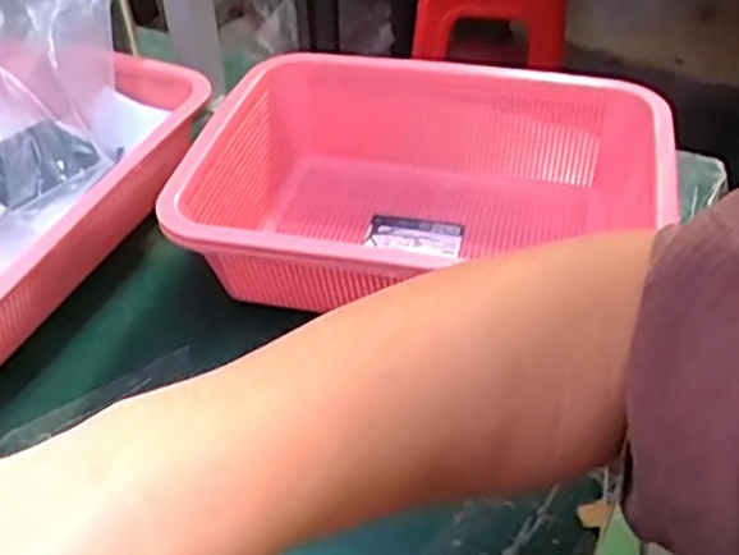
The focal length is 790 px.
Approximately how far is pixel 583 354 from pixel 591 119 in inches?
14.41

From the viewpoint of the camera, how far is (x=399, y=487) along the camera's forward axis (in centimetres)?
22.7

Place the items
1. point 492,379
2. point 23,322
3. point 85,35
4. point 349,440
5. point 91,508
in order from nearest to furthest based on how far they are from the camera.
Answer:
point 91,508, point 349,440, point 492,379, point 23,322, point 85,35

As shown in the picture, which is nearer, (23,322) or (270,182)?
(23,322)

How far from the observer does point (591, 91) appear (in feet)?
1.880

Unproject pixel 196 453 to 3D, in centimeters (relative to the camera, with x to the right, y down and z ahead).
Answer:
(-4.3, 4.4, 19.8)

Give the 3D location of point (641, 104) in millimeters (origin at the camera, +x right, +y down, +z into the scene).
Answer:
(185, -118, 538)

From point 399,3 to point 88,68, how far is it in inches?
57.36

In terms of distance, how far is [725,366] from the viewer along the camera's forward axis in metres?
0.233

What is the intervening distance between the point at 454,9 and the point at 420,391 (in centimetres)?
131.1

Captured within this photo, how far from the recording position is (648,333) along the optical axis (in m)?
0.247

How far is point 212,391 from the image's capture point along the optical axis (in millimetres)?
210

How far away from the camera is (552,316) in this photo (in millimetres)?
251

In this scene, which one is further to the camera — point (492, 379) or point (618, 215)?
point (618, 215)

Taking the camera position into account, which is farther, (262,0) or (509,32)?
(262,0)

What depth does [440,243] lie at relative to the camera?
55.2cm

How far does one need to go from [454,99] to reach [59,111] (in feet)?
0.967

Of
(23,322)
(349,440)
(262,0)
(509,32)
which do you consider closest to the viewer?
(349,440)

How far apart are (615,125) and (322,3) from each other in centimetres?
122.5

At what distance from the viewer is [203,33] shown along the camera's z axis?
658 mm

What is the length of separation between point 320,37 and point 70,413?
55.62 inches

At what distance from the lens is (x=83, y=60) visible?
571mm

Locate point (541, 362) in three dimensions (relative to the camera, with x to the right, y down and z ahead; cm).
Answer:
(5.4, 2.7, 24.7)
